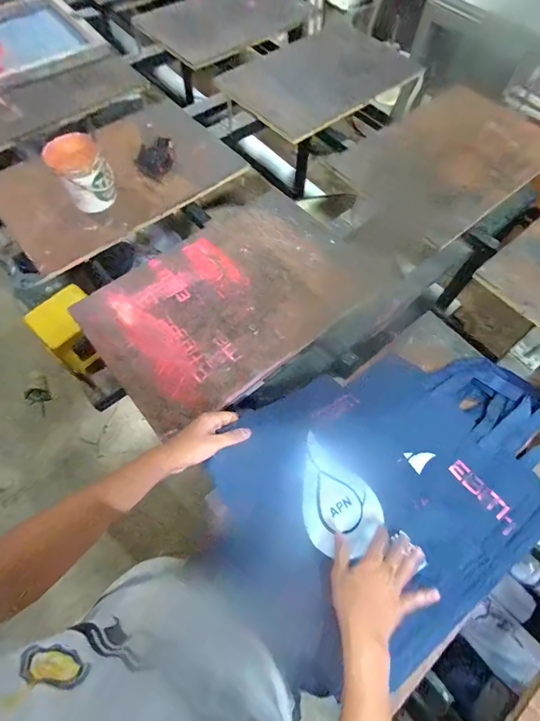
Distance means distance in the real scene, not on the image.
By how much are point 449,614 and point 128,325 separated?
759 millimetres

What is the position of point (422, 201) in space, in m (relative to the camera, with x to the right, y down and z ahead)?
(0.475, -0.494, 1.116)

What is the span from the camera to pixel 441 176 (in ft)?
3.548

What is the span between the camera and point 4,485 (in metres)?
1.463

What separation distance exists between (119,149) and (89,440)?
3.846ft

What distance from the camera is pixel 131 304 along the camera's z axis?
78.7 cm

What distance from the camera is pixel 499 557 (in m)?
0.554

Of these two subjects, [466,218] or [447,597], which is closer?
[447,597]

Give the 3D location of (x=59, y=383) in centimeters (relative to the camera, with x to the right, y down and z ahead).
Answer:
(-94.9, 10.5, 161.8)

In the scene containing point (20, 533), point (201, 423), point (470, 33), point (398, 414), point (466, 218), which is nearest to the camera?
point (20, 533)

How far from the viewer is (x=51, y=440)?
1.541 m

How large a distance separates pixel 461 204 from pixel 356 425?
786 millimetres

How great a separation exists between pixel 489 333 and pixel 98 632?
194.7cm

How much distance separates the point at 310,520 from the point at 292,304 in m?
0.464

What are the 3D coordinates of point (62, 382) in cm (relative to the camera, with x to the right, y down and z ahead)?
(-93.6, 9.9, 162.0)

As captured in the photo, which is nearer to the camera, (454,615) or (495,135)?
(454,615)

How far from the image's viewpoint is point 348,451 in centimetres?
71.1

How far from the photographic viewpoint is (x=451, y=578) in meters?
0.551

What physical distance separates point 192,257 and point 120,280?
17.4cm

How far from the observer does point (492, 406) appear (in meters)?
0.663

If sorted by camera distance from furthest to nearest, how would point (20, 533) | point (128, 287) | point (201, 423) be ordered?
point (128, 287) → point (201, 423) → point (20, 533)

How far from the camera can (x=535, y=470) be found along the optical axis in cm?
63.7

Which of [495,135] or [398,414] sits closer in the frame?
[398,414]
